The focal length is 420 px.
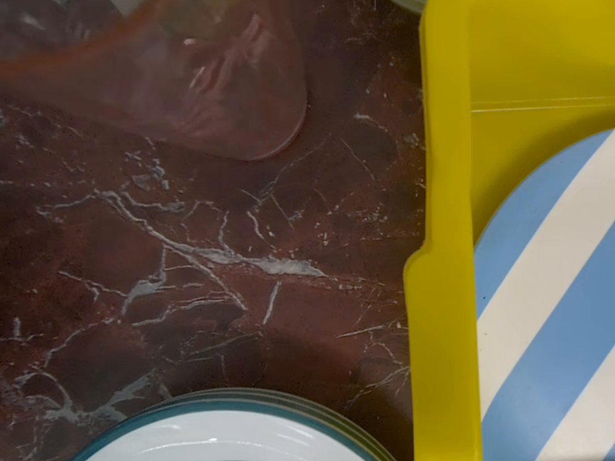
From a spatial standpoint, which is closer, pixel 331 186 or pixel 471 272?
pixel 471 272

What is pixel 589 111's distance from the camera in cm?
19.1

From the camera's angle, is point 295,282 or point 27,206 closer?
point 295,282

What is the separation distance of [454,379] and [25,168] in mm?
233

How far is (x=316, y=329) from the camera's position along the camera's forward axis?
0.22 meters

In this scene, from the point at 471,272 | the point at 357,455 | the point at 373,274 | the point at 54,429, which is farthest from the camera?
the point at 54,429

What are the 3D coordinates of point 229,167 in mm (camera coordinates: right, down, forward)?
(-36, -28, 230)

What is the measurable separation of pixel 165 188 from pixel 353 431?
0.476 ft

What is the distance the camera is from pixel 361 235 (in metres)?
0.22

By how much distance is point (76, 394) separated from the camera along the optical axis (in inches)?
9.46

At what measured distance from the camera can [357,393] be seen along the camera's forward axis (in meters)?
0.21

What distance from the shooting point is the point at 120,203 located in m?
0.24

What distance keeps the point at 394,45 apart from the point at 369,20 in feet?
0.05

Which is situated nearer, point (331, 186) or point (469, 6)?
point (469, 6)

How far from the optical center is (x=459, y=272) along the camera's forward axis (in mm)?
114

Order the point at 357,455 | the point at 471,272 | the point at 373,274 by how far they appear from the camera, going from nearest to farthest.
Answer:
1. the point at 471,272
2. the point at 357,455
3. the point at 373,274

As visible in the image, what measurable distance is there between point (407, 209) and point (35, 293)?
0.629 feet

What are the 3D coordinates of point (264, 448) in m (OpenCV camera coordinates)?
(-0.018, 0.094, 0.195)

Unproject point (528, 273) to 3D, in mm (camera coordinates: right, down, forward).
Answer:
(108, 19, 188)

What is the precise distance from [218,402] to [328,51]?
16.4cm

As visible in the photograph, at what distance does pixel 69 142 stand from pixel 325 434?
18.4 cm

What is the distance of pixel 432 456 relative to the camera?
0.11 m

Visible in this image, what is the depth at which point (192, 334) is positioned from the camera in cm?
23.0
